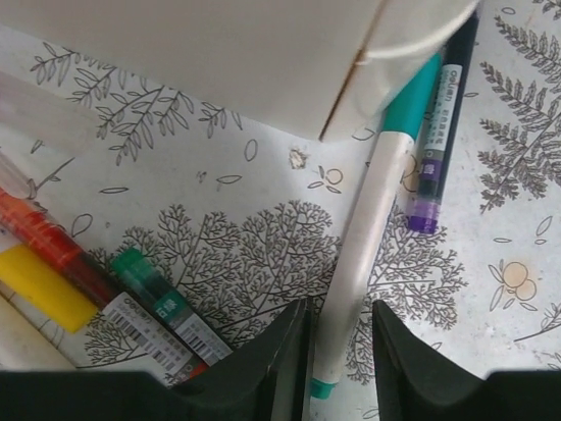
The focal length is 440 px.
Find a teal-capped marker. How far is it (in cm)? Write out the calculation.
Position in the image: (394, 147)
Opposite edges: (351, 218), (384, 228)
Size in the image = √((384 − 351)² + (228 − 218)²) = 34 px
Physical size ≈ 1.2 cm
Distance from the camera = focal length × physical size / size in the image = 440 × 1.2 / 34 = 15.5 cm
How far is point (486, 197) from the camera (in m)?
0.162
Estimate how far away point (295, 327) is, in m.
0.113
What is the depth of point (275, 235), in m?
0.151
